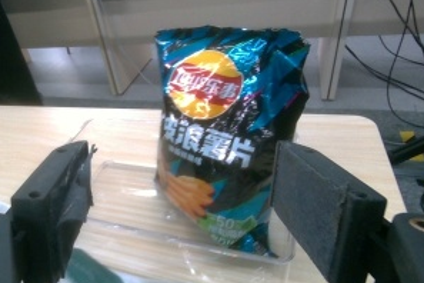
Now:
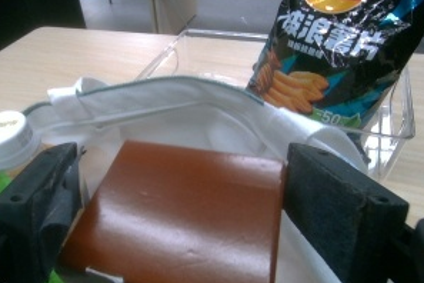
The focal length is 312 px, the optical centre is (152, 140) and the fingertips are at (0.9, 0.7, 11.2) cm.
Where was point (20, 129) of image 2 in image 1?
out of view
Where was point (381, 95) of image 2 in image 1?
[269, 196]
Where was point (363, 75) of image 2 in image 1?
[243, 181]
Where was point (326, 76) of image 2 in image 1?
[209, 182]
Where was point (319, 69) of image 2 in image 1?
[201, 175]
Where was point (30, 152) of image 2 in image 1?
out of view
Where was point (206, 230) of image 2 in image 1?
out of view
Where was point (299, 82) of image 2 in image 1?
[187, 186]
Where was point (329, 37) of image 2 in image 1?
[204, 144]
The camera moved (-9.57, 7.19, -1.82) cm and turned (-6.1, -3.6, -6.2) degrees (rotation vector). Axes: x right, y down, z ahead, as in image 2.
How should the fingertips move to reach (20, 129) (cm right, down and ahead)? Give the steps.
In image 1: out of view, so can't triangulate
Estimated depth ≈ 15.8 cm
Right of the camera = (x − centre x) × depth / focal length = (20 − 152) × 15.8 / 312 = -6.7 cm
Down from the camera = (y − centre y) × depth / focal length = (129 − 140) × 15.8 / 312 = -0.6 cm
From the fingertips = (right, down, depth) − fingertips = (-6.7, -0.6, 15.8) − (0.9, 0.7, 11.2) = (-7.6, -1.3, 4.6) cm
Is that point where the fingertips would close? no
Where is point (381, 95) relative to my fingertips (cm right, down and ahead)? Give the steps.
In image 1: (269, 196)
Lens distortion: small
Without the rotation = (269, 196) rotated by (6.1, 3.6, 6.2) degrees = (285, 177)
Disparity in x = 285 − 381 = -96 px
Pixels from centre = 285 − 152 = 133 px
Depth = (focal length × move right − pixels from centre × move ahead) / disparity = (312 × (-9.57) − 133 × (-1.82)) / (-96) = (-2985.84 − (-242.06)) / (-96) = -2743.78 / (-96) = 28.6 cm
Right of the camera ≈ 21.3 cm
Down from the camera ≈ -4.2 cm
From the fingertips = (right, down, depth) − fingertips = (21.3, -4.2, 28.6) − (0.9, 0.7, 11.2) = (20.4, -4.9, 17.4) cm
Is that point where the fingertips would close? no
